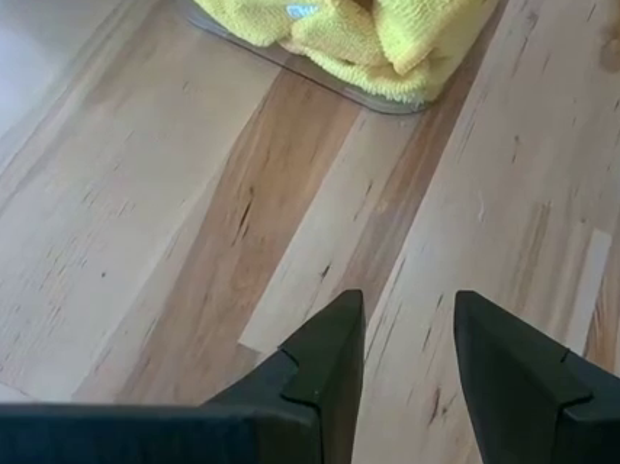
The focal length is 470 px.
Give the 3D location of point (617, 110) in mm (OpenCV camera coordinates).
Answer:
(154, -61, 216)

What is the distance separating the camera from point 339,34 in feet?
0.607

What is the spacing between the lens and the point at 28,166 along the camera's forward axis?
0.211 m

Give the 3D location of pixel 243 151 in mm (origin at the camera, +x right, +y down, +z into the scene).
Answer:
(-28, -35, 212)

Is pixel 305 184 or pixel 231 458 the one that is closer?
pixel 231 458

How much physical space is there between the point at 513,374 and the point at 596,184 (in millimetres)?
175

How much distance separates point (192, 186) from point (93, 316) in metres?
0.063

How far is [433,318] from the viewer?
0.185 metres

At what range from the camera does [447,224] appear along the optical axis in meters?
0.199

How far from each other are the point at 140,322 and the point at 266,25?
133 millimetres

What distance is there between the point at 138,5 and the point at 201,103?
0.213 feet

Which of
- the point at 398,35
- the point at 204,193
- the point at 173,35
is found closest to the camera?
the point at 398,35

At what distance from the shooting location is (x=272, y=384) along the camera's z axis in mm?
65

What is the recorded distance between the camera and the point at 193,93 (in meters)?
0.222

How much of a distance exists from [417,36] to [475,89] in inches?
2.70

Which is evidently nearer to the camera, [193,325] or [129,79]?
[193,325]

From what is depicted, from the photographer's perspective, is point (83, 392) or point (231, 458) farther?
point (83, 392)

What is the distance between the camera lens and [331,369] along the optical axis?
0.068 meters

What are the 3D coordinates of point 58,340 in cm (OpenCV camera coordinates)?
(-9.2, 4.0, 18.6)

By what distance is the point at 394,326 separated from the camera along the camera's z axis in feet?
0.605

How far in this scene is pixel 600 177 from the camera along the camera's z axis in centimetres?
20.4

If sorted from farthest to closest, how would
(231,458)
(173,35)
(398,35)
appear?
(173,35) > (398,35) > (231,458)

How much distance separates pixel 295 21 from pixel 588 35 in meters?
0.159
